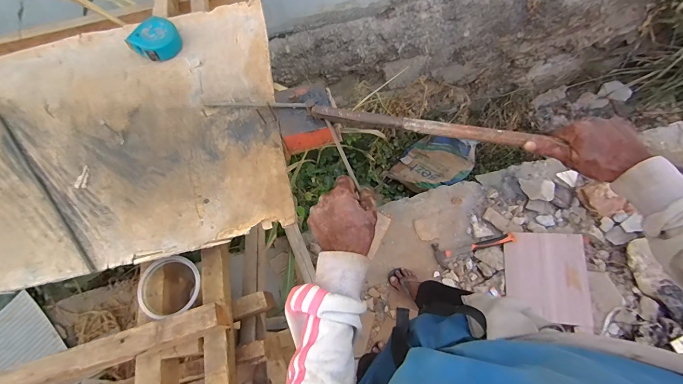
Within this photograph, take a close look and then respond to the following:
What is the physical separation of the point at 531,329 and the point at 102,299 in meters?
1.711

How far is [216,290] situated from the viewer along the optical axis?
53.4cm

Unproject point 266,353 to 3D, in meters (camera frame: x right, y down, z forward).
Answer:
(-0.116, 0.252, 0.520)

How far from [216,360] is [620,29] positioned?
8.476ft

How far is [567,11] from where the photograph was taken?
66.78 inches

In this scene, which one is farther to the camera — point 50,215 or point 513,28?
point 513,28

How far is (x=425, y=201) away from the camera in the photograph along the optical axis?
1557mm

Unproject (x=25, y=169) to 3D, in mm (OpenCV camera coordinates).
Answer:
(-538, -38, 568)

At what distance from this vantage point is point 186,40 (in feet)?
2.187

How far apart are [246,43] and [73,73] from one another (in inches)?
13.49

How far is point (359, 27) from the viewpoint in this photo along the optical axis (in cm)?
153.1

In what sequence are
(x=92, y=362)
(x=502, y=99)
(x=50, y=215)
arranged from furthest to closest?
(x=502, y=99) → (x=50, y=215) → (x=92, y=362)

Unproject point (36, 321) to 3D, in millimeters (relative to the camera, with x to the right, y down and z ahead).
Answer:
(-1343, 574, 1470)

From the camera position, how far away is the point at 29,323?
1477 mm

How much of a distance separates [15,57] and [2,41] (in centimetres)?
40.8

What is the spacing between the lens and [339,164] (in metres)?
2.123

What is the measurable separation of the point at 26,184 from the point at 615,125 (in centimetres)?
89.9

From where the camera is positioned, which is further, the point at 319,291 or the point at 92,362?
the point at 92,362

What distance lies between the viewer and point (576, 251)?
1330 millimetres

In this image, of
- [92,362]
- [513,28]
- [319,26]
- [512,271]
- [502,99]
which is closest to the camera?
[92,362]

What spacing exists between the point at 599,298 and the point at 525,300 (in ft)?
0.812

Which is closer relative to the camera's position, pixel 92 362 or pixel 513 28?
pixel 92 362

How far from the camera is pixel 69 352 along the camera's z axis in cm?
45.5
